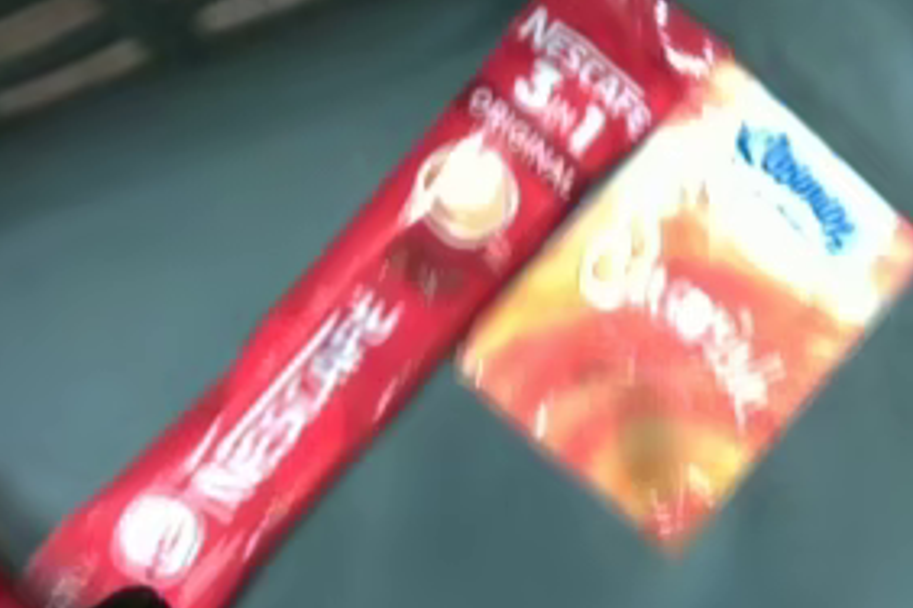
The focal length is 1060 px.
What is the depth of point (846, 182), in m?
0.20
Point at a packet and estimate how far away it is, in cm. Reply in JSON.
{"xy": [603, 56], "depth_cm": 19.8}
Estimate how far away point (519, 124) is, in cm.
19.6
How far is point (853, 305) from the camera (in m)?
0.21
